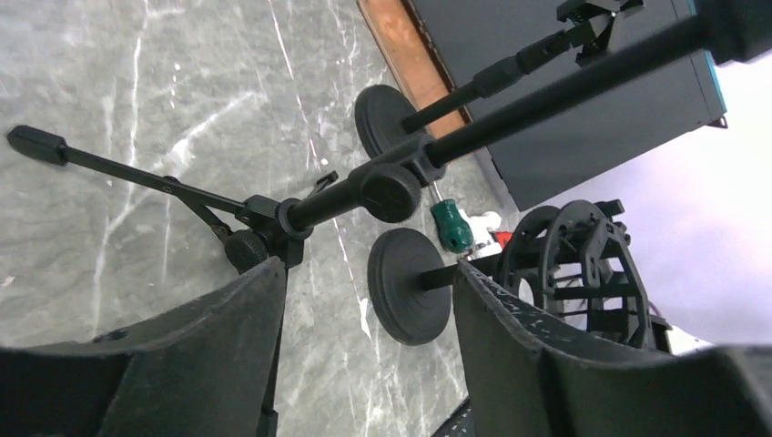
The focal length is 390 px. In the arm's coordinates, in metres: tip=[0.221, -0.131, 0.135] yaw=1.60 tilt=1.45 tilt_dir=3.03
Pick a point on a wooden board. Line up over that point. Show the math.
Wooden board: pixel (387, 17)
Going straight down, the gripper lands at: (206, 320)
Offset right in the image ≈ 0.122 m
Offset up in the image ≈ 0.388 m
Image right, in the arm's axes = (cos(yaw), sin(yaw)) = (cos(1.60), sin(1.60)) = (-0.029, 1.000)
Image up, in the arm's axes = (-sin(yaw), cos(yaw)) = (-1.000, -0.029)
Move = offset right × image right + offset up × image up = 0.122 × (-0.029, 1.000) + 0.388 × (-1.000, -0.029) = (-0.392, 0.111) m
Goal = tip + move = (0.221, -0.131) + (-0.392, 0.111) = (-0.171, -0.020) m
Length of the move = √((-0.392)² + 0.111²) = 0.407 m
Lined up before the move (within 0.02 m)? 0.407 ≥ 0.02, so no
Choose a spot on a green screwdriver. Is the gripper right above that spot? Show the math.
Green screwdriver: pixel (454, 231)
Going straight down, the gripper lands at: (206, 320)
Offset right in the image ≈ 0.235 m
Offset up in the image ≈ 0.140 m
Image right, in the arm's axes = (cos(yaw), sin(yaw)) = (cos(1.60), sin(1.60)) = (-0.029, 1.000)
Image up, in the arm's axes = (-sin(yaw), cos(yaw)) = (-1.000, -0.029)
Move = offset right × image right + offset up × image up = 0.235 × (-0.029, 1.000) + 0.140 × (-1.000, -0.029) = (-0.147, 0.231) m
Goal = tip + move = (0.221, -0.131) + (-0.147, 0.231) = (0.074, 0.100) m
Length of the move = √((-0.147)² + 0.231²) = 0.274 m
Lined up (within 0.02 m)? 0.274 ≥ 0.02, so no
